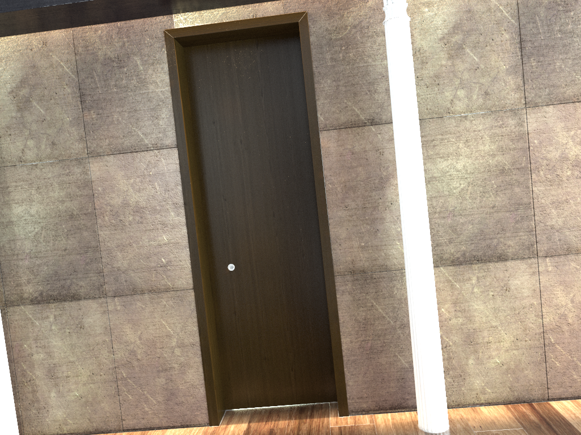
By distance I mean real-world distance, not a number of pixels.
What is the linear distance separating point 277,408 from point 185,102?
236cm

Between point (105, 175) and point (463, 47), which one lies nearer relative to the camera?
point (463, 47)

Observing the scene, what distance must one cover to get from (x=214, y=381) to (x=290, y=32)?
256cm

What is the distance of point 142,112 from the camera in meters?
3.50

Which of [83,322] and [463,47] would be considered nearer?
[463,47]

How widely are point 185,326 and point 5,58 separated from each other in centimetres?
227

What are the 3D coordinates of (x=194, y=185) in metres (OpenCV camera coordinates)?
(-0.69, -0.23, 3.59)

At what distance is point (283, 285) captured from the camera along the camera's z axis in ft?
12.3

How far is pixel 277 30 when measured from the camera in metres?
3.52

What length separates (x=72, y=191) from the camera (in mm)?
3569

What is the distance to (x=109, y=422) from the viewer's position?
366cm

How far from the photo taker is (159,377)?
3.61 meters

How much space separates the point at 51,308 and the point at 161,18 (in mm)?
2201

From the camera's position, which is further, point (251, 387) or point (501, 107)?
point (251, 387)

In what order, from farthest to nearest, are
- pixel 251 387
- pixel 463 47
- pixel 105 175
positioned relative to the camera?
pixel 251 387 > pixel 105 175 > pixel 463 47

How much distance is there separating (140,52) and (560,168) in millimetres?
2942

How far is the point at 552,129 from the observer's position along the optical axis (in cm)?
333

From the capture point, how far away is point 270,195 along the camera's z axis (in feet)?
12.2

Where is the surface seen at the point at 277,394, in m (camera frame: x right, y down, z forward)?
(-0.10, 1.34, 3.81)

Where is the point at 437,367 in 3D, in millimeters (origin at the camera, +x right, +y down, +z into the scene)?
(929, 947, 3175)

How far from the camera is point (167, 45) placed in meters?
3.45

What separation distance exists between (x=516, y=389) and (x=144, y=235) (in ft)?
9.16

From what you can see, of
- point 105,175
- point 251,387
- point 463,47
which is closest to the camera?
point 463,47
